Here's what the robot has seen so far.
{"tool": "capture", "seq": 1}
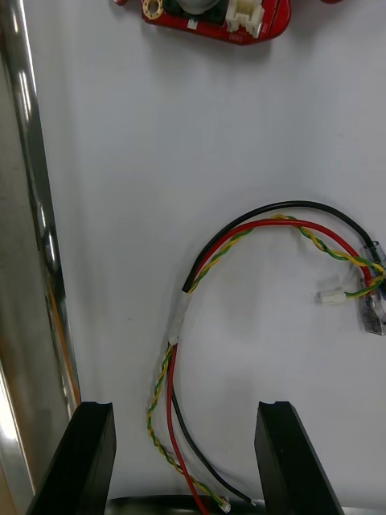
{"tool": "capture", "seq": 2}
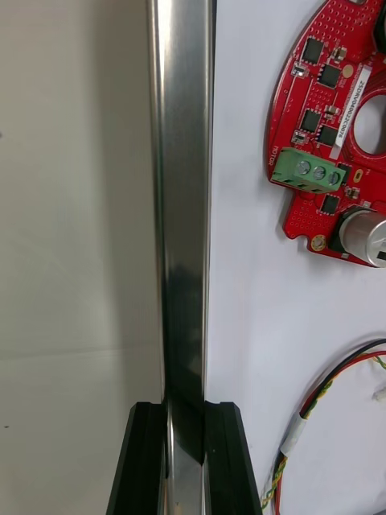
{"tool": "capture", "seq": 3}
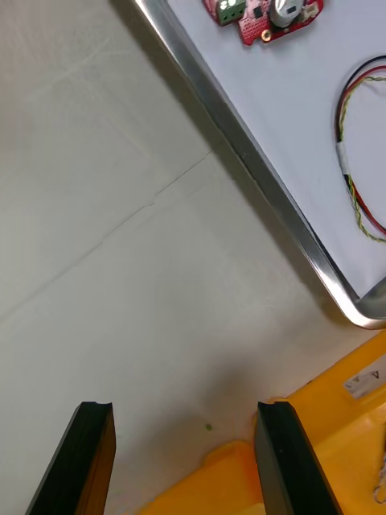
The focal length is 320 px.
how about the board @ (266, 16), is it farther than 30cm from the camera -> no
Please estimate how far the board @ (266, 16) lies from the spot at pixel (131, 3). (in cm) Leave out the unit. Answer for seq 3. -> 8.3
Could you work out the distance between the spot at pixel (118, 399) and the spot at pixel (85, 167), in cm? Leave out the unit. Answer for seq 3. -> 18.7
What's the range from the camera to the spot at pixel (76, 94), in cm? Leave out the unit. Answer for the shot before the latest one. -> 10.0
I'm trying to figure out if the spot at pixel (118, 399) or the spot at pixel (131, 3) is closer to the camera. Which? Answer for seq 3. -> spot at pixel (131, 3)
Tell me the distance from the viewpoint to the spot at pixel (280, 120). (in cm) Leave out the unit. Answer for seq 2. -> 11.7
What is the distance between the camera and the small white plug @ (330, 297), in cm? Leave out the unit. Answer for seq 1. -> 11.6
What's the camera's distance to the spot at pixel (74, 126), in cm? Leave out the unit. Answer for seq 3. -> 20.6
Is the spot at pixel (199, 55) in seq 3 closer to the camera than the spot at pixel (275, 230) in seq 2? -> no
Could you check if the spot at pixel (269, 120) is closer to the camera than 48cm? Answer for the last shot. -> yes
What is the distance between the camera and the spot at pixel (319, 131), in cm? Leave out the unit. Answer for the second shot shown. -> 12.2
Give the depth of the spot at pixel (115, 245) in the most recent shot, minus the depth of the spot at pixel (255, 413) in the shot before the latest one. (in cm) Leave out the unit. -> 6.2
